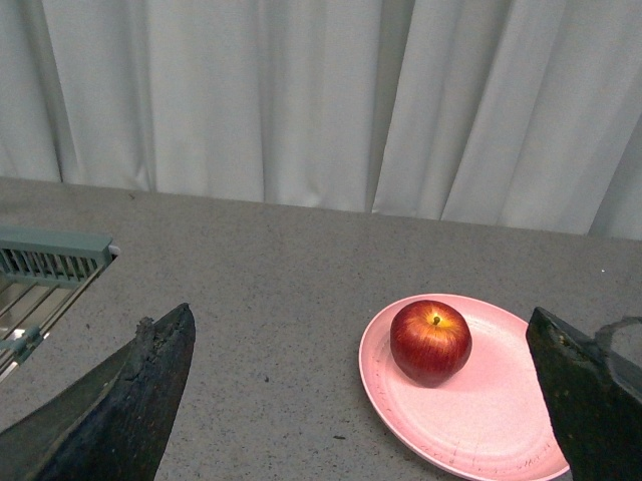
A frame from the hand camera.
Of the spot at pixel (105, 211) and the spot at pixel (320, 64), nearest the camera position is the spot at pixel (320, 64).
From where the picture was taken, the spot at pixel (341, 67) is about 60.0 cm away.
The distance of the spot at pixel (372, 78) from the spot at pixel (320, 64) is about 8.2 cm.
